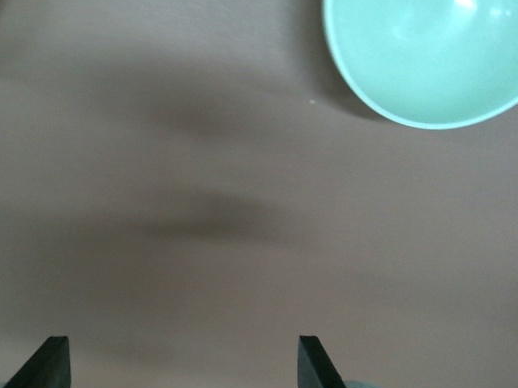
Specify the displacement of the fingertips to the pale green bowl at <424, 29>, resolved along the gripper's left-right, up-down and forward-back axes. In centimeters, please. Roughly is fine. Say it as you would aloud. Right: fourteen centimetres, then up: sixteen centimetres, then forward: eight centimetres.
